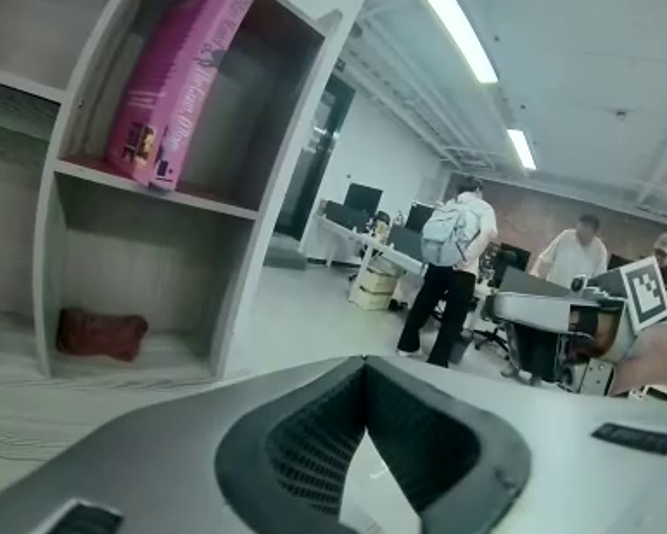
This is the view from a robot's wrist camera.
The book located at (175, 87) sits 21.7 cm from the camera.
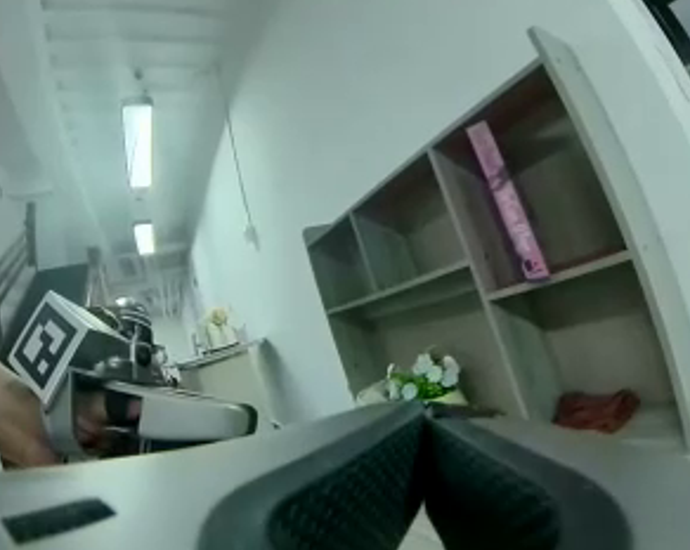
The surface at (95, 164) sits 293.5 cm from the camera.
